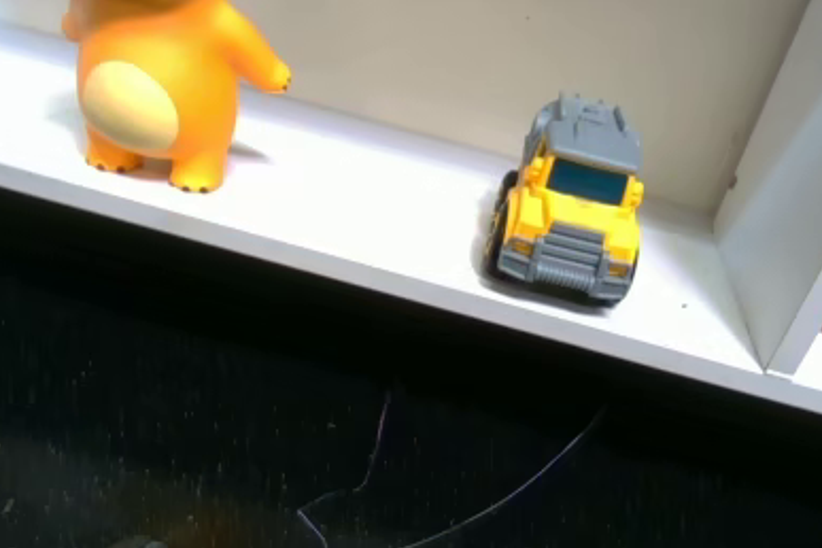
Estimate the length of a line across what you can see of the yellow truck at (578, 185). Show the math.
True span ≈ 8.1 cm
Endpoints: (553, 287), (599, 102)
Apparent span = √((599 - 553)² + (287 - 102)²) = 191 px
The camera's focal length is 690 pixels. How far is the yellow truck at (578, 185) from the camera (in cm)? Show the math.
Depth = focal length · true span / apparent span = 690 · 8.1 / 191 = 29.3 cm
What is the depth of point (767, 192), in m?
0.357
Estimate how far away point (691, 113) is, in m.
0.421
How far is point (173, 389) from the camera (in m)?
0.348
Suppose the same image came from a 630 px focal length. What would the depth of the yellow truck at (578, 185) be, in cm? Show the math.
Depth = focal length · true span / apparent span = 630 · 8.1 / 191 = 26.7 cm
